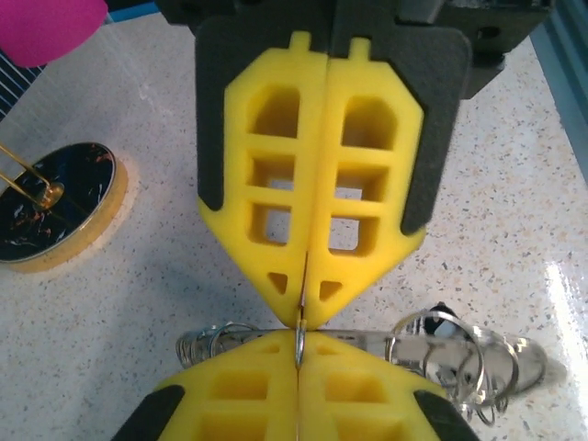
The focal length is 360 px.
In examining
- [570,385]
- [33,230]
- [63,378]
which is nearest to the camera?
[570,385]

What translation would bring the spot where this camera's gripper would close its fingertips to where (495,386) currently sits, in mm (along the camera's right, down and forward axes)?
(63, 18, 19)

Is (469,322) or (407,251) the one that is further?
(469,322)

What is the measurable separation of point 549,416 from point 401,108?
200mm

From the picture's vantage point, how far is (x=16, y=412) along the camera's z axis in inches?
10.35

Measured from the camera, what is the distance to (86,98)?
0.505 metres

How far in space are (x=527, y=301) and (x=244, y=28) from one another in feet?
0.743

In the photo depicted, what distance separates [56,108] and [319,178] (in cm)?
57.9

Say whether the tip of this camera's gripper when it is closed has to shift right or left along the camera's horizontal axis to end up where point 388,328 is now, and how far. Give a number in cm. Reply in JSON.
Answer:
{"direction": "right", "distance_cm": 5.9}

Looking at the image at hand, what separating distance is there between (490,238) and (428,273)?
0.159ft

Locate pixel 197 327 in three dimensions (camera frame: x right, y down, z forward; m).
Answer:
(-0.071, 0.079, 0.263)

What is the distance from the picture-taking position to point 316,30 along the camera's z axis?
67 mm

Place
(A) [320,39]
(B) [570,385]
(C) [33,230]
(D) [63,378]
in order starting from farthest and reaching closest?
(C) [33,230] → (D) [63,378] → (B) [570,385] → (A) [320,39]

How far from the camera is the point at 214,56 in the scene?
70mm

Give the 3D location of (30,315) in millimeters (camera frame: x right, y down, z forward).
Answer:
(-231, 84, 310)

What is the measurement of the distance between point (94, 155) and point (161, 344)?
0.768 feet

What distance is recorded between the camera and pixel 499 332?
209 mm

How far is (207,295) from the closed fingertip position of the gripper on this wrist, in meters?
0.196

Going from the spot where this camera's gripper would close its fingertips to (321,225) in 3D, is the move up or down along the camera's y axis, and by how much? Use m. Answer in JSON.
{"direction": "up", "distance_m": 0.033}

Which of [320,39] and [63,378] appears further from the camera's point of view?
[63,378]

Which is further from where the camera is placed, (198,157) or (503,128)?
(503,128)

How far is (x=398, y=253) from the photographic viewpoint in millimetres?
79

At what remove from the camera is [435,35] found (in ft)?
0.213

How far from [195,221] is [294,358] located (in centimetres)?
26.2

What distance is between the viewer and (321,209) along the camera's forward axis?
0.252 feet

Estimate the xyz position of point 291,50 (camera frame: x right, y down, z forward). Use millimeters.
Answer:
(0, -32, 67)

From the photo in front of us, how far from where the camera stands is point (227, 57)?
70 mm
